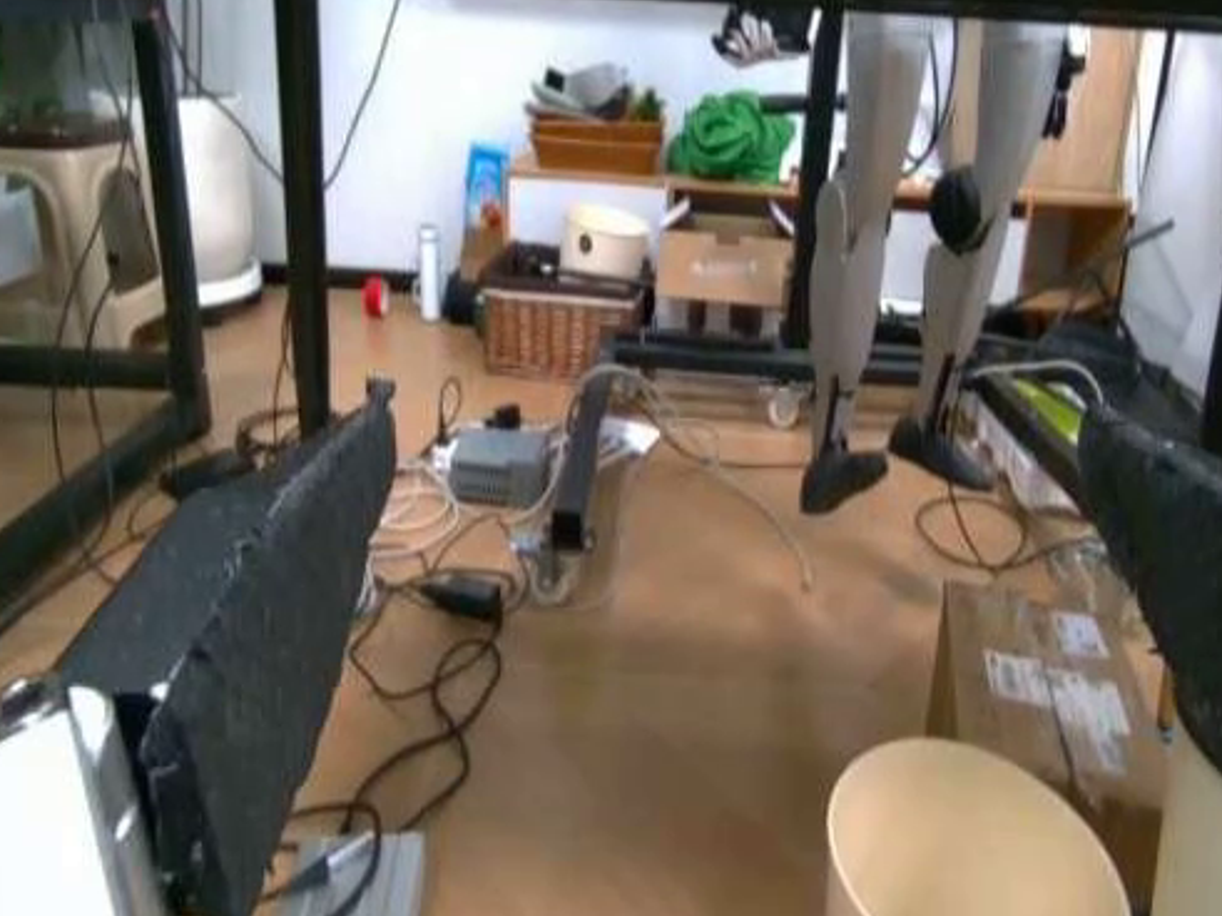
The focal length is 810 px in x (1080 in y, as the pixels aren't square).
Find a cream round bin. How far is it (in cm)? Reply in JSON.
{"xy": [954, 855], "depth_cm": 74.8}
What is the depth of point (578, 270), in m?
2.167
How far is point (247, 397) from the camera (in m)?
2.006
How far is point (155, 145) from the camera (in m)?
1.638
